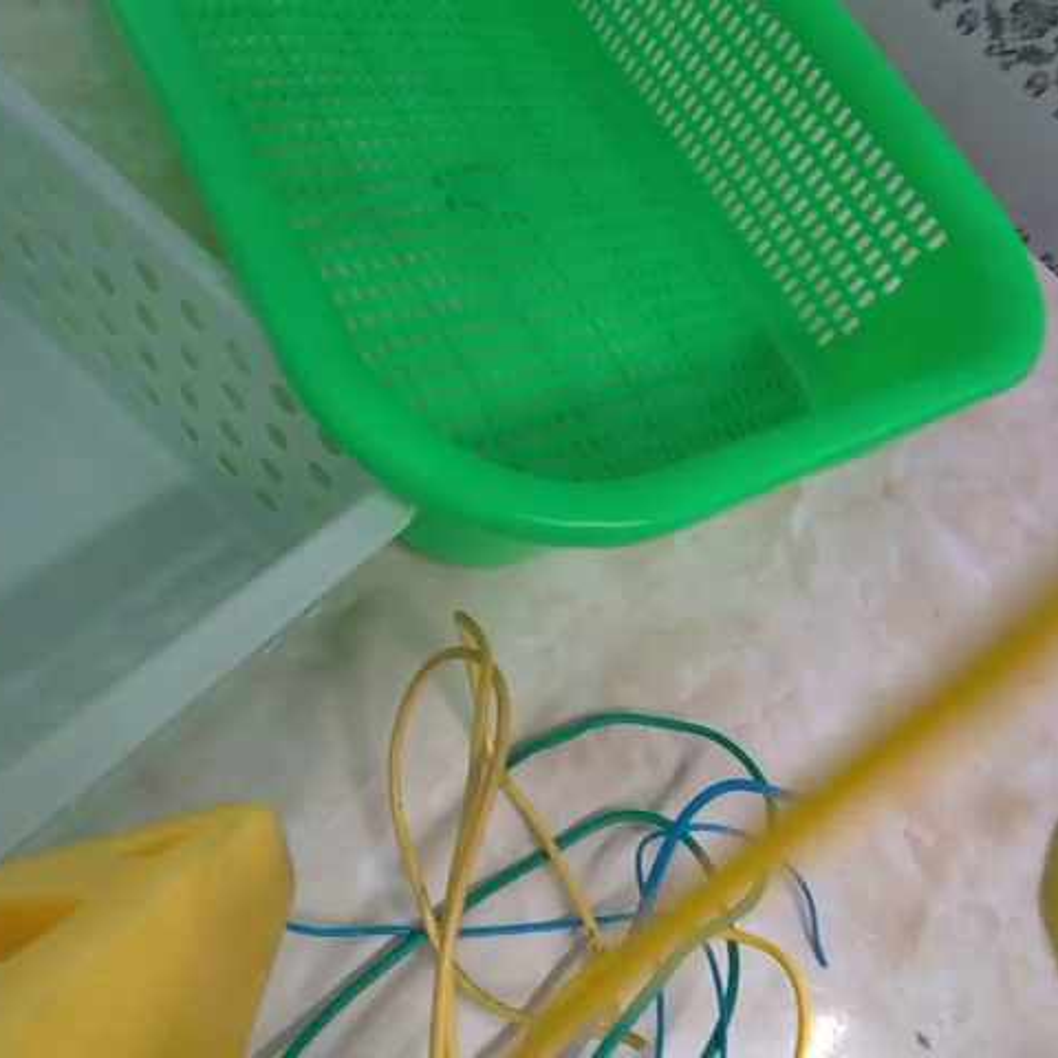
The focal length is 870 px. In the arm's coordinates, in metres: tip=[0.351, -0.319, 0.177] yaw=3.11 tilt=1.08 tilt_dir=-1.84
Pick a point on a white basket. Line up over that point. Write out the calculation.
White basket: pixel (162, 508)
Where the gripper would land: (407, 989)
Error right in the image ≈ -0.089 m
Error up in the image ≈ 0.116 m
Image right, in the arm's axes = (cos(yaw), sin(yaw)) = (cos(3.11), sin(3.11)) = (-1.000, 0.032)
Image up, in the arm's axes = (-sin(yaw), cos(yaw)) = (-0.032, -1.000)
Move = error right · image right + error up · image up = -0.089 · (-1.000, 0.032) + 0.116 · (-0.032, -1.000) = (0.085, -0.119) m
Target = tip + move = (0.351, -0.319) + (0.085, -0.119) = (0.436, -0.438) m
Distance to move = √(0.085² + (-0.119)²) = 0.146 m
Already lined up (within 0.02 m)? 0.146 ≥ 0.02, so no
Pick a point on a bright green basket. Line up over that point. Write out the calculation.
Bright green basket: pixel (598, 265)
Where the gripper would land: (407, 989)
Error right in the image ≈ 0.032 m
Error up in the image ≈ 0.265 m
Image right, in the arm's axes = (cos(yaw), sin(yaw)) = (cos(3.11), sin(3.11)) = (-1.000, 0.032)
Image up, in the arm's axes = (-sin(yaw), cos(yaw)) = (-0.032, -1.000)
Move = error right · image right + error up · image up = 0.032 · (-1.000, 0.032) + 0.265 · (-0.032, -1.000) = (-0.040, -0.264) m
Target = tip + move = (0.351, -0.319) + (-0.040, -0.264) = (0.311, -0.583) m
Distance to move = √((-0.040)² + (-0.264)²) = 0.267 m
Already lined up (within 0.02 m)? 0.267 ≥ 0.02, so no
